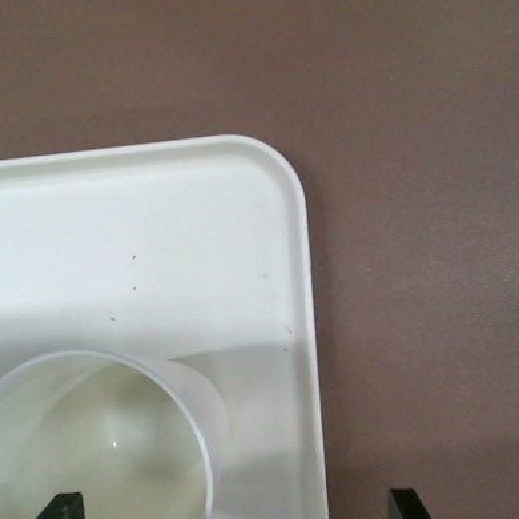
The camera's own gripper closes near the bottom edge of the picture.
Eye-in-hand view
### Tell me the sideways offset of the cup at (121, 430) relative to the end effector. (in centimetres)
That's 5.4 centimetres to the left.

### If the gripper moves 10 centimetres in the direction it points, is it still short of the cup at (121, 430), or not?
No

